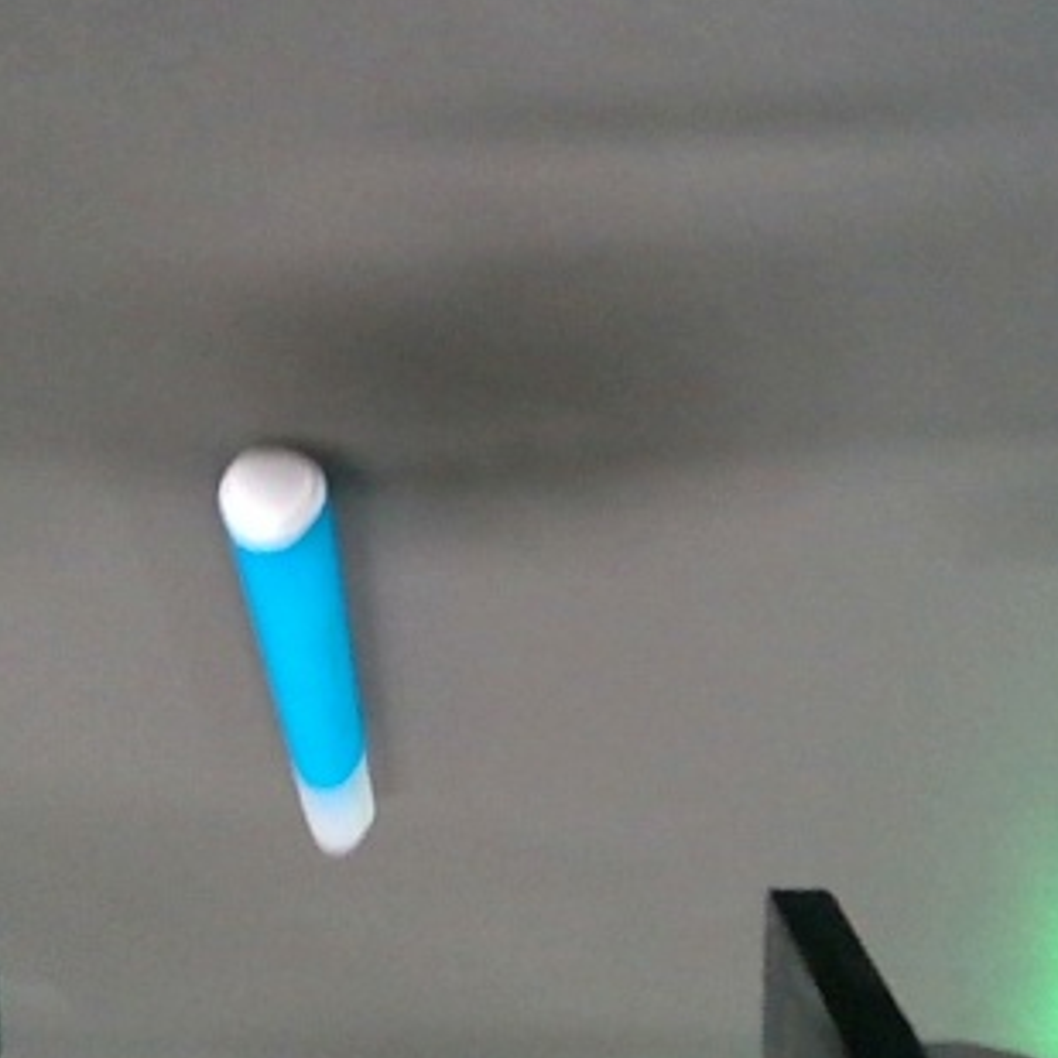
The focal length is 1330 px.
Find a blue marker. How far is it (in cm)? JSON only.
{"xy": [275, 501], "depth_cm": 18.5}
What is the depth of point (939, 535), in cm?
20.1
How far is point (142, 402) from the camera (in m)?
0.182
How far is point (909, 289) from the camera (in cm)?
15.8
